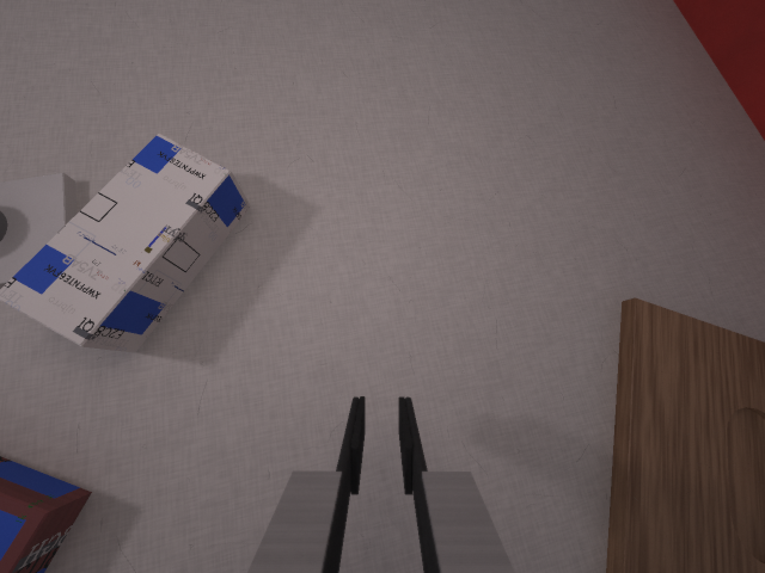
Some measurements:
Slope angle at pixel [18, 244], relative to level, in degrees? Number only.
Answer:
0
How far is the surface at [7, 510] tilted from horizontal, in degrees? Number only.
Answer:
0
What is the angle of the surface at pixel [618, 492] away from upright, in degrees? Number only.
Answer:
0
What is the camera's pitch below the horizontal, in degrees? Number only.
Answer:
72
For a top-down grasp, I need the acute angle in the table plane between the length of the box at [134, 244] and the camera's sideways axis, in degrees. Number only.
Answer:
63
